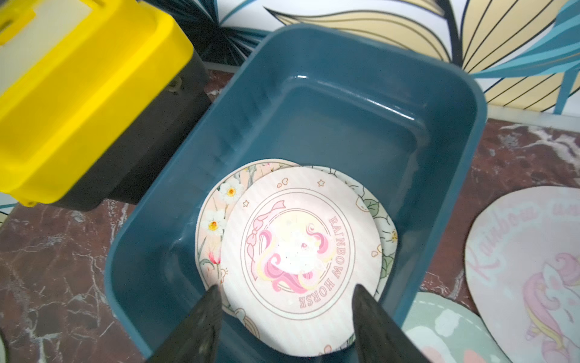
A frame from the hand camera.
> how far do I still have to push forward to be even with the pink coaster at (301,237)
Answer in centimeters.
11.3 cm ahead.
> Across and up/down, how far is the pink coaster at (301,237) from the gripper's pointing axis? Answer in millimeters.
You'd move 17 mm right and 68 mm down.
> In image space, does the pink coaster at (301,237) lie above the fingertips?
Yes.
